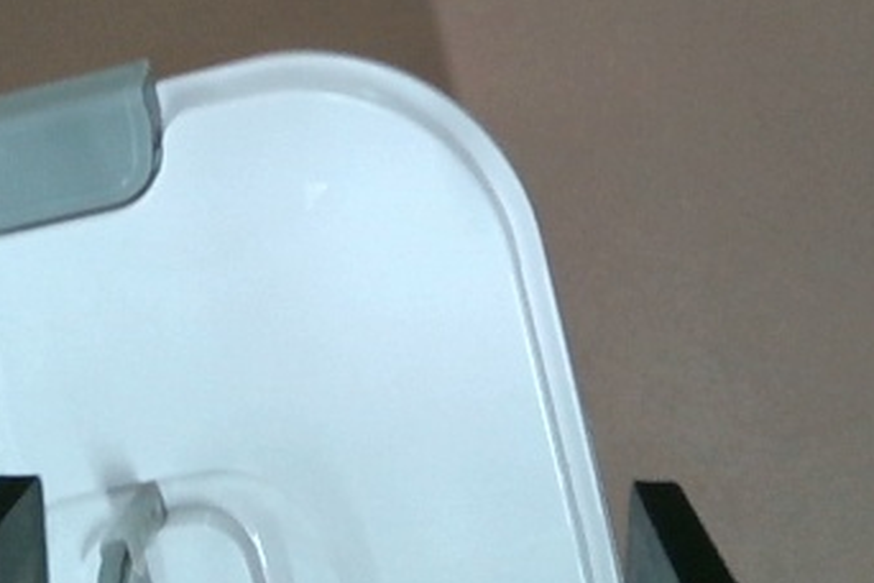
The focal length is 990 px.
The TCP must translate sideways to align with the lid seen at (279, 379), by 0.021 m left.
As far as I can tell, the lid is 0.257 m from the camera.
